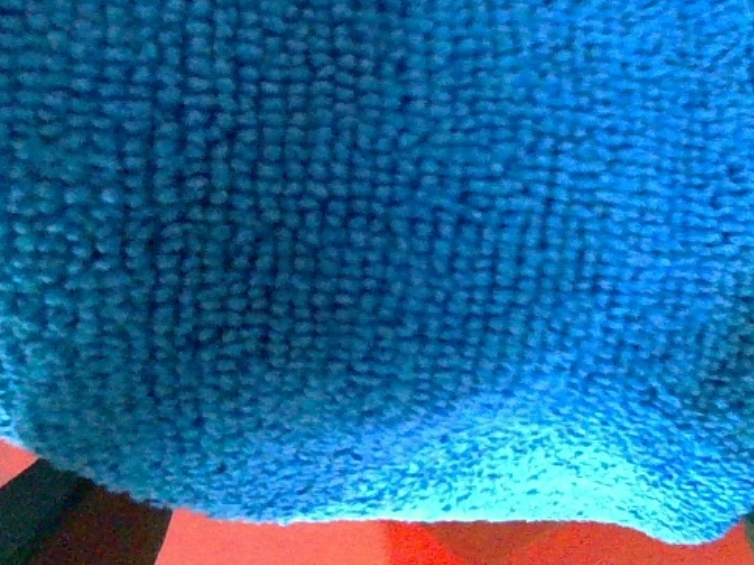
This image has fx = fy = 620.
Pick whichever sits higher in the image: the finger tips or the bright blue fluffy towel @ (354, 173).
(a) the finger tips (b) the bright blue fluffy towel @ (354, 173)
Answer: b
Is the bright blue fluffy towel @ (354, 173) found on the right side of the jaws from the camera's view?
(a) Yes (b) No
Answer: b
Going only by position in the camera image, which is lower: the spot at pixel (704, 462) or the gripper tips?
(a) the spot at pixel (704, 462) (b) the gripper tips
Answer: a
